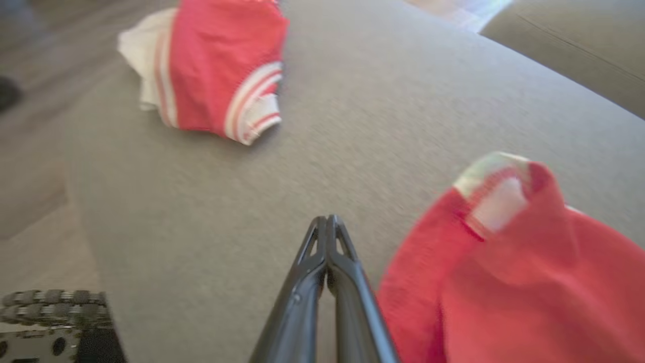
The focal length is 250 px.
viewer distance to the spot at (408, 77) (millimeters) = 257
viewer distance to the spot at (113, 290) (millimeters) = 170
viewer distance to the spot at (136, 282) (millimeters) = 169
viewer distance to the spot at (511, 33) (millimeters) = 393
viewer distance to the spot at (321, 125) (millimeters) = 223
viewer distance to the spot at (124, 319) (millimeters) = 161
